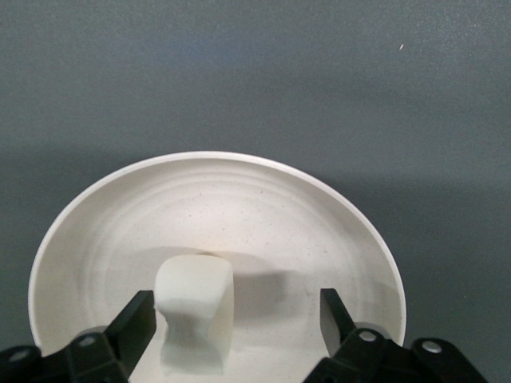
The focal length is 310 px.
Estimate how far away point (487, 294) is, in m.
0.19
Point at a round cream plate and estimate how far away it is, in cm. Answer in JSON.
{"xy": [239, 199], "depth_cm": 16.4}
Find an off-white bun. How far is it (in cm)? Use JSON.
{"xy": [196, 307], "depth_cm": 14.2}
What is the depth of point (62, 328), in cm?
17.5
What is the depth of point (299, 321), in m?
0.19
